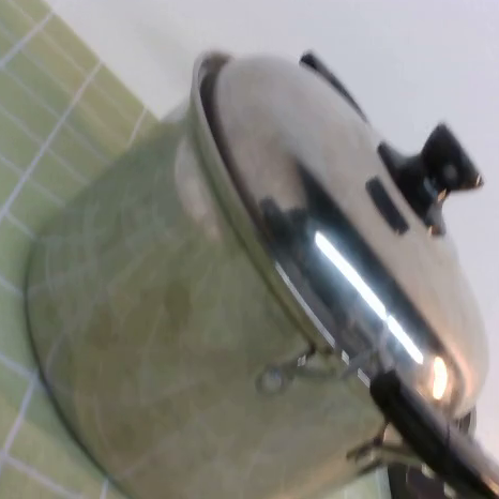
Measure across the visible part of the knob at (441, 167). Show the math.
Physical size ≈ 4.1 cm
Edge pixels: (403, 194), (465, 152)
Size in the image = sqrt((465 - 403)^2 + (194 - 152)^2) = 75 px
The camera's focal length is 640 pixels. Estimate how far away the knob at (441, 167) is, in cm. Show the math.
Distance from the camera = focal length * physical size / size in the image = 640 * 4.1 / 75 = 35.0 cm
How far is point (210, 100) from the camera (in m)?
0.28
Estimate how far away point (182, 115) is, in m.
0.29
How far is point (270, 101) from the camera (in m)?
0.30
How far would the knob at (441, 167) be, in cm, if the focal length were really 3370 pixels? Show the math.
Distance from the camera = focal length * physical size / size in the image = 3370 * 4.1 / 75 = 184.2 cm
